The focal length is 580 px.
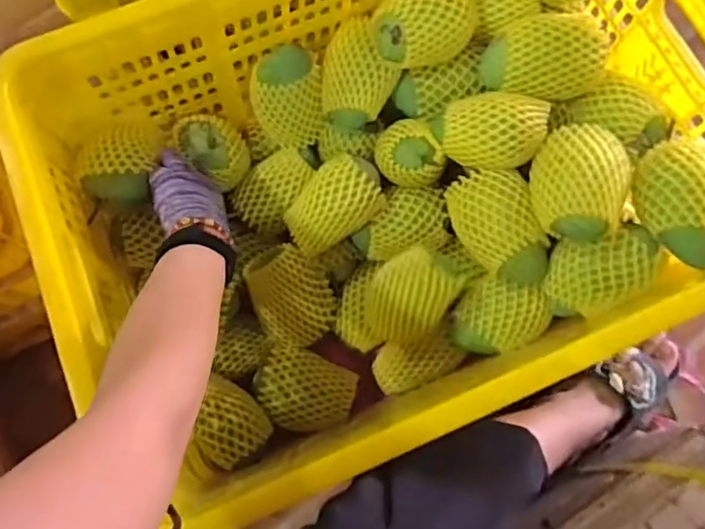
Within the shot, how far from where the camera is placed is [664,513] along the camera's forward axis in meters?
0.441

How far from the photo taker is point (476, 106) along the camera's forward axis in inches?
21.60

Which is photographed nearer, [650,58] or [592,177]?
[592,177]

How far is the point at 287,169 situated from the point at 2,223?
28.4 cm

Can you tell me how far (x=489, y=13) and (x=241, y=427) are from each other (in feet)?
1.586

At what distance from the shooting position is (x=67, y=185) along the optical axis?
0.520m

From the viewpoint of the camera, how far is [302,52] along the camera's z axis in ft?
1.895

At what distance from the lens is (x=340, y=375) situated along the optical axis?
63.5cm

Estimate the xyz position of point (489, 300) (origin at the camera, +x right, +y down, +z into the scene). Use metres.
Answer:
(0.135, 0.034, 0.593)

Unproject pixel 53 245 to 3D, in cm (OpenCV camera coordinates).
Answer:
(-22.8, -1.5, 42.6)

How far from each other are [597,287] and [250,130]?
410 millimetres

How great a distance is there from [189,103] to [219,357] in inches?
10.91

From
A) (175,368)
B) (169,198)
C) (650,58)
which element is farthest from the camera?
(650,58)

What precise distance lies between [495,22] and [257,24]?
0.786 ft

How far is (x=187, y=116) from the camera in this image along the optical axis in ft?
2.036

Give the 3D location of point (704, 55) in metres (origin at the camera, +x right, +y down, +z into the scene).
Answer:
(0.313, -0.188, 0.527)

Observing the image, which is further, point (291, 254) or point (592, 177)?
point (291, 254)

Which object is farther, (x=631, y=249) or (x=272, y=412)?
(x=272, y=412)

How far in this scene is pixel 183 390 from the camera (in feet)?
1.095

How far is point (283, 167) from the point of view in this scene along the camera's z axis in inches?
24.88

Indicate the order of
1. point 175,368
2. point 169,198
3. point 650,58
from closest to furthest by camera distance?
point 175,368, point 169,198, point 650,58

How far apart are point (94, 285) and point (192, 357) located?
18.5cm

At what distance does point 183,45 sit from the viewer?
51.6cm
